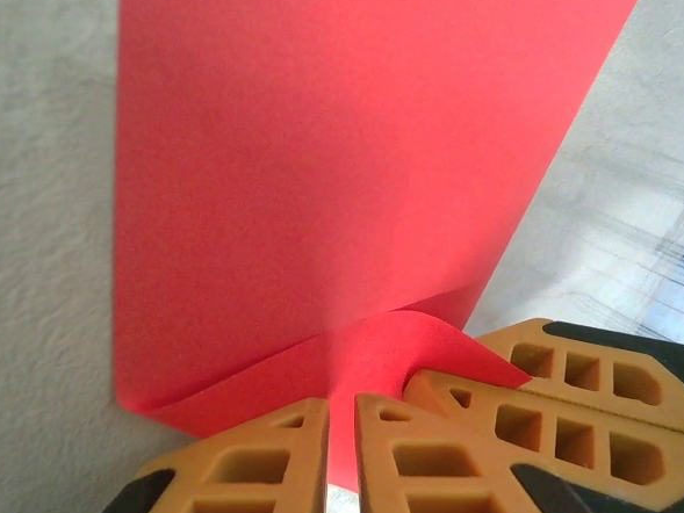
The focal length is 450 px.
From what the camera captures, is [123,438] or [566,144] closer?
[123,438]

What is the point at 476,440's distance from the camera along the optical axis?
7.1 cm

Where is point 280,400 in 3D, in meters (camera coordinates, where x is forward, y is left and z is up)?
(0.088, 0.012, -0.028)

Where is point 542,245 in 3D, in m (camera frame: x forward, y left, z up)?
(0.158, -0.070, 0.004)

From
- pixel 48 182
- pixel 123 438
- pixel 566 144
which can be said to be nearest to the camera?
pixel 48 182

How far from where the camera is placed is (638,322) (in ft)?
1.756

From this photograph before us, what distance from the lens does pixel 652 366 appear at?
11.6cm

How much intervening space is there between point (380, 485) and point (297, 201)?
41mm

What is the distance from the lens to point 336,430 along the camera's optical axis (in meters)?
0.112

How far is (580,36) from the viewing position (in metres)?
0.102

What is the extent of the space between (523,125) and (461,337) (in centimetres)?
5.2

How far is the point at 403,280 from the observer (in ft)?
0.334

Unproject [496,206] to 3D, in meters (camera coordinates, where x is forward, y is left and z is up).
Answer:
(0.117, -0.040, 0.013)

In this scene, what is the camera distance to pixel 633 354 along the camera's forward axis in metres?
0.120

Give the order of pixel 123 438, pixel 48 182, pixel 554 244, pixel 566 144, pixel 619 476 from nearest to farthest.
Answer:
pixel 48 182, pixel 123 438, pixel 619 476, pixel 566 144, pixel 554 244

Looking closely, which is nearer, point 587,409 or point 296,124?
point 296,124

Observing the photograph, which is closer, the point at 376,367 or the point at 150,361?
the point at 150,361

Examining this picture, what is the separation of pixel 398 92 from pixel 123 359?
5.7 centimetres

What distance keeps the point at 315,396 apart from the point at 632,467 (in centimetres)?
7.6

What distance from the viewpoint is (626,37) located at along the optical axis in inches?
4.84

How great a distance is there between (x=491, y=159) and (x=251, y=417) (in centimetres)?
7.5

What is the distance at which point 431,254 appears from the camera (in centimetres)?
10.5
